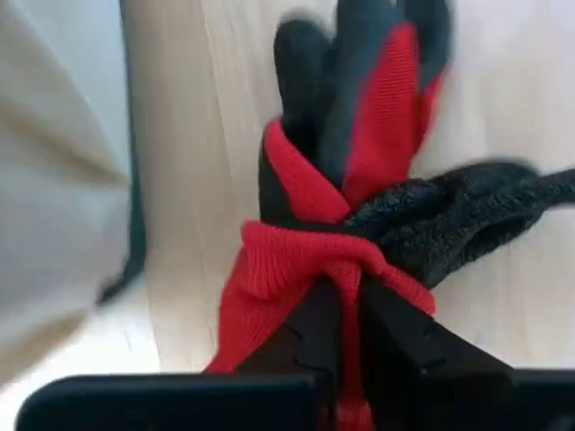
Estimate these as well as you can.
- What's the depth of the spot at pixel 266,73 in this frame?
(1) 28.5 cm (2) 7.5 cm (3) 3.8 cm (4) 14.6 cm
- (4)
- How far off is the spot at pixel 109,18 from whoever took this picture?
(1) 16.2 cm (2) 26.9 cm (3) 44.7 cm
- (1)
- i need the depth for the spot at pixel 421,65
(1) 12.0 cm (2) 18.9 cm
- (1)
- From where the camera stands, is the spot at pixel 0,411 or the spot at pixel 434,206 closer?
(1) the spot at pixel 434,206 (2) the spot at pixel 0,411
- (1)
